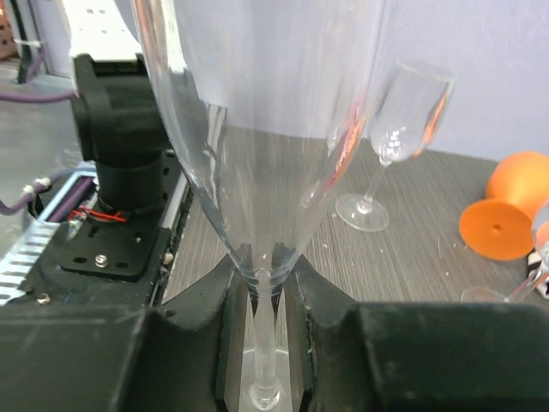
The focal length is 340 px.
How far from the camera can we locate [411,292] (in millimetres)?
335

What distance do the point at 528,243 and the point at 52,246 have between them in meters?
0.47

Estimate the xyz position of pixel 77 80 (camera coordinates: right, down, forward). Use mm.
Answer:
(-142, -96, 247)

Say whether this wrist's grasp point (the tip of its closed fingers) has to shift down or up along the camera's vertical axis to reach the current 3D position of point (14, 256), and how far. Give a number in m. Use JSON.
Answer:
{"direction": "down", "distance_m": 0.022}

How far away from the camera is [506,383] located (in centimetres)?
2.9

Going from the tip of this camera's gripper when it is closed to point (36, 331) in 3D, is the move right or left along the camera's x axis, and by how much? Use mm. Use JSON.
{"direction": "left", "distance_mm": 21}

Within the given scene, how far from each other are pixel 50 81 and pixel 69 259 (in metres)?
0.41

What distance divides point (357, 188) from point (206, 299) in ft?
1.32

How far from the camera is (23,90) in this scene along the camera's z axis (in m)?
0.51

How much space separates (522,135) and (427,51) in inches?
10.50

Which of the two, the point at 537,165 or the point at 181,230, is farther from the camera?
the point at 537,165

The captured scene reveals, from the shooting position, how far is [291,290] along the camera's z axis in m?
0.09

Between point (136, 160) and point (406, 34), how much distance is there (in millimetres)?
463

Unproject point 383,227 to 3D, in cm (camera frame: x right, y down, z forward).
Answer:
(13.5, 2.0, 40.3)

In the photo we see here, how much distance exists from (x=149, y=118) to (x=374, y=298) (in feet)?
0.84

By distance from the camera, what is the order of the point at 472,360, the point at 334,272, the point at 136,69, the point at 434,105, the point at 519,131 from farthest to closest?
the point at 519,131, the point at 334,272, the point at 434,105, the point at 136,69, the point at 472,360

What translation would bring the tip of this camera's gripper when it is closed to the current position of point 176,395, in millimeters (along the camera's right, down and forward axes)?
(-8, 3, -112)

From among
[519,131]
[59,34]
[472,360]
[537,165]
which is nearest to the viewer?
[472,360]

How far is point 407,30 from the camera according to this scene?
1.705 ft

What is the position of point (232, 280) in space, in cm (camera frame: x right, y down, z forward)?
(-1.1, 2.0, 9.8)

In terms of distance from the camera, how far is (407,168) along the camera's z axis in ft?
1.73

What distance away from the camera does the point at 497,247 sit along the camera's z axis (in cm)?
38.0

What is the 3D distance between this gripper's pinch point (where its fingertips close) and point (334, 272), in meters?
0.20

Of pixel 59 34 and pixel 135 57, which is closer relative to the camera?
pixel 135 57

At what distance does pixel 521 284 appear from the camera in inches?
14.26

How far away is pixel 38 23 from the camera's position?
522 mm

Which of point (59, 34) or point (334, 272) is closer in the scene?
point (334, 272)
